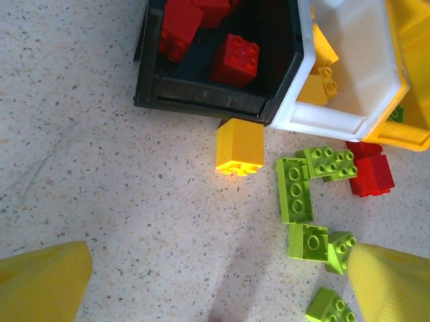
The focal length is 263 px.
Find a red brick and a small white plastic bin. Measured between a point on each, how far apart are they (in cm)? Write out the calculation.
Red brick: pixel (370, 173), depth ~ 28.3 cm
Small white plastic bin: pixel (329, 122), depth ~ 25.8 cm
Offset in the image plane ~ 7.6 cm
Depth offset = 28.3 - 25.8 = 2.5 cm
Straight-line distance = sqrt(offset in the image plane**2 + depth offset**2) = sqrt(7.6**2 + 2.5**2) = 8.0 cm
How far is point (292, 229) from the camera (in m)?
0.246
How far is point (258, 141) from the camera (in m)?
0.225
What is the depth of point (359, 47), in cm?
28.6
